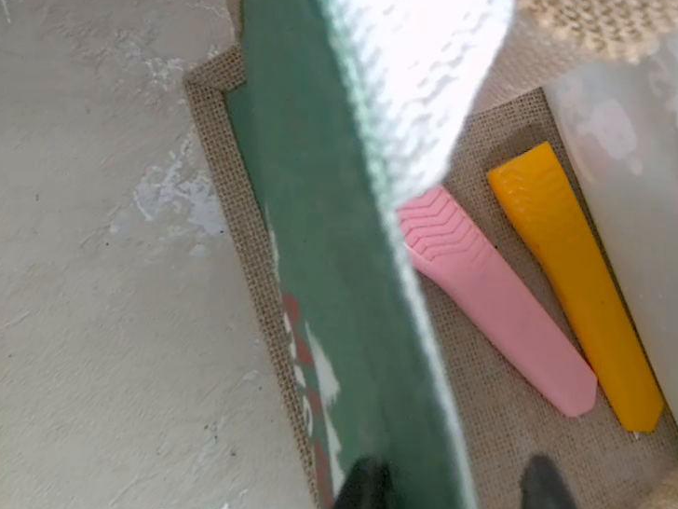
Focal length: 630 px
**I need to know if pixel column 49, row 362 is closer than 500 millimeters to the camera.
a) Yes
b) No**
a

**Estimate the real-world distance between pixel column 166, row 99 and pixel column 114, row 507.
a) 214 millimeters
b) 151 millimeters**
b

**Estimate depth: pixel column 114, row 507.
a) 591 millimeters
b) 192 millimeters
c) 280 millimeters
d) 407 millimeters**
c

**Give me the depth of pixel column 166, row 99.
a) 283 millimeters
b) 146 millimeters**
a

**Give the depth of pixel column 638, row 490 relative to the camera.
a) 298 millimeters
b) 100 millimeters
c) 173 millimeters
d) 514 millimeters**
a

**Which is closer: pixel column 539, row 341, pixel column 489, row 36?
a) pixel column 539, row 341
b) pixel column 489, row 36**
b

**depth of pixel column 92, row 196
a) 280 millimeters
b) 951 millimeters
c) 516 millimeters
d) 1753 millimeters**
a

